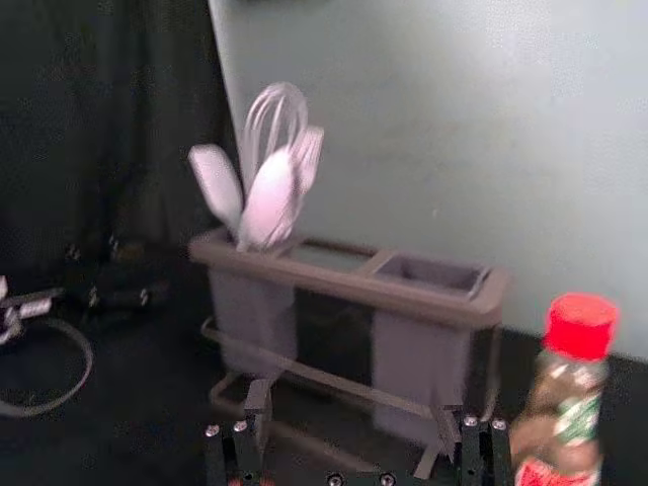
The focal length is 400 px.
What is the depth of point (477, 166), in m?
0.728
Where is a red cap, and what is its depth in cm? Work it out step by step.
Position in the image: (581, 319)
Endpoints: (571, 357), (588, 294)
Size in pixels = √((588 − 571)² + (357 − 294)²) = 65 px
Actual size ≈ 3.6 cm
Distance from the camera = focal length × actual size / size in pixels = 400 × 3.6 / 65 = 22.2 cm
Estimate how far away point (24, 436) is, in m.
0.348
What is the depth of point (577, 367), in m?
0.216
